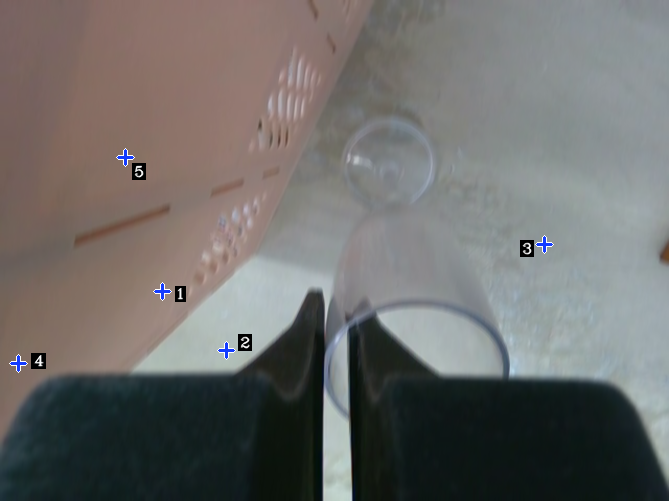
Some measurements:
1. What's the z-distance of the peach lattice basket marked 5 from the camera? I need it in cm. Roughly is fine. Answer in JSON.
{"answer_cm": 9}
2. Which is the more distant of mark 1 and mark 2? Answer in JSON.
{"answer": "mark 2"}
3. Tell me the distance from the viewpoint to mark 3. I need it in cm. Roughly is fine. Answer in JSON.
{"answer_cm": 32}
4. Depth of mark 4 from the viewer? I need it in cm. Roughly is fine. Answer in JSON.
{"answer_cm": 9}
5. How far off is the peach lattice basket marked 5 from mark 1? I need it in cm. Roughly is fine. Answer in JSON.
{"answer_cm": 8}
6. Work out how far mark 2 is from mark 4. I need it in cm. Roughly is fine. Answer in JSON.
{"answer_cm": 29}
